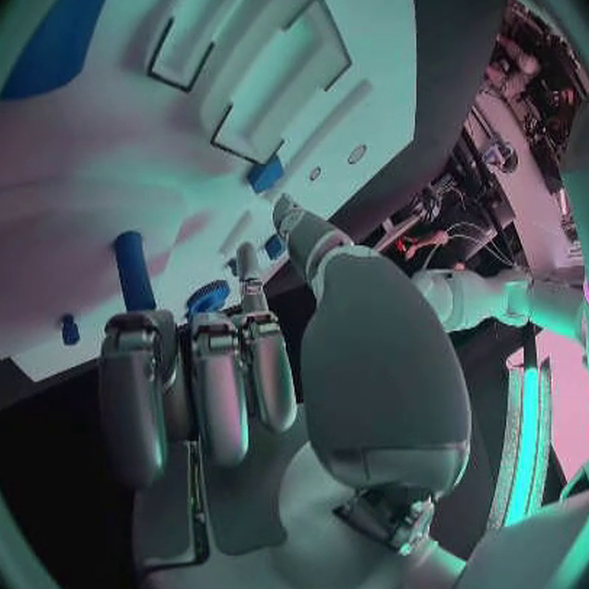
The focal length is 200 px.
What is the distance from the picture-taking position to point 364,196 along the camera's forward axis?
31.0 centimetres

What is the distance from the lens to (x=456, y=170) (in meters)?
0.471

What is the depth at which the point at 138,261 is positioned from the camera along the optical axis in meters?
0.084

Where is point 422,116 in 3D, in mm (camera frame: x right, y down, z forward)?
(165, -184, 181)

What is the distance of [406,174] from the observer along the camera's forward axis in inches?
13.22

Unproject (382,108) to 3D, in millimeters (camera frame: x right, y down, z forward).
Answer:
(75, -129, 130)

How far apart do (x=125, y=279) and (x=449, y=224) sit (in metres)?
1.737

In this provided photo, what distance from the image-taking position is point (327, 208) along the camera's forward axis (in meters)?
0.248

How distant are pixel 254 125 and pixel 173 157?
0.047 m

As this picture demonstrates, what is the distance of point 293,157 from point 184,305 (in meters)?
0.198

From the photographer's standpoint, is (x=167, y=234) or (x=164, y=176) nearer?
(x=164, y=176)

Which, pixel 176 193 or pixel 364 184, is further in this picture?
pixel 364 184

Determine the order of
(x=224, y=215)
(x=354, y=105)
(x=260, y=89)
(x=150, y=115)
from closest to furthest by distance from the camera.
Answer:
(x=150, y=115), (x=260, y=89), (x=354, y=105), (x=224, y=215)

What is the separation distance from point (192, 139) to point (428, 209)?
1.553m

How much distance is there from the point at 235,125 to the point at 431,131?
0.315 meters

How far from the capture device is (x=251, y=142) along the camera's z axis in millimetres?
99

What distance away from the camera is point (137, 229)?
9.7cm

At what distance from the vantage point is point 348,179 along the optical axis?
20.9 centimetres

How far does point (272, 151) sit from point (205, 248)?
10.4 centimetres

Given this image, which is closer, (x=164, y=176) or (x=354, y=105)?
(x=164, y=176)

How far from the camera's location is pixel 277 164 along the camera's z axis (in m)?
0.124

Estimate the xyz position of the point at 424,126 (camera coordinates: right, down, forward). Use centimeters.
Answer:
(18.5, -19.2, 20.4)

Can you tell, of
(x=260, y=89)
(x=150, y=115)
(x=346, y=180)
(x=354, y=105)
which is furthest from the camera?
(x=346, y=180)
